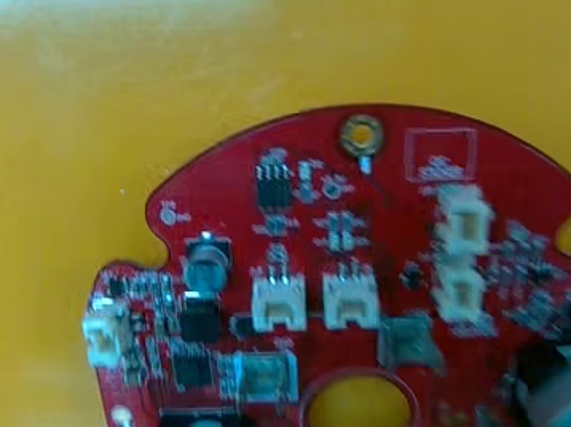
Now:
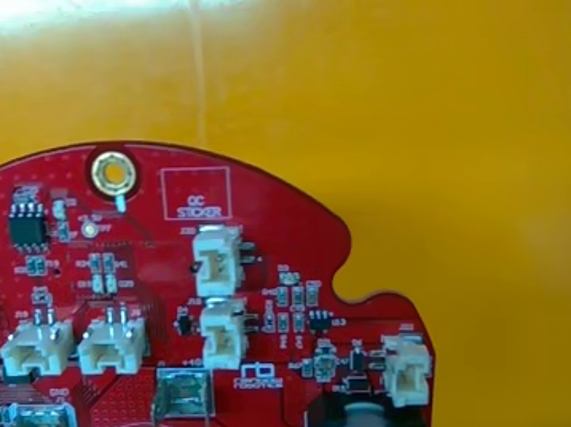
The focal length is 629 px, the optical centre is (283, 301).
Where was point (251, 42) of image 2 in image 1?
out of view
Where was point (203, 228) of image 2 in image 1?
moved
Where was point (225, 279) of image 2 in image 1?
moved
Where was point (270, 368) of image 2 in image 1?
moved
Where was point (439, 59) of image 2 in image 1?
out of view
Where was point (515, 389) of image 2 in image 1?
out of view
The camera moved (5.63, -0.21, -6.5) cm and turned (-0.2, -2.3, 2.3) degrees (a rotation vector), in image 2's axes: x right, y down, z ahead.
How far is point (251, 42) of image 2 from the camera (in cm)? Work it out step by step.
In image 1: out of view, so can't triangulate
Depth ≈ 15.4 cm
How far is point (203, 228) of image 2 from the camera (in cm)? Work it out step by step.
In image 1: it moved, so can't triangulate
Depth ≈ 10.0 cm
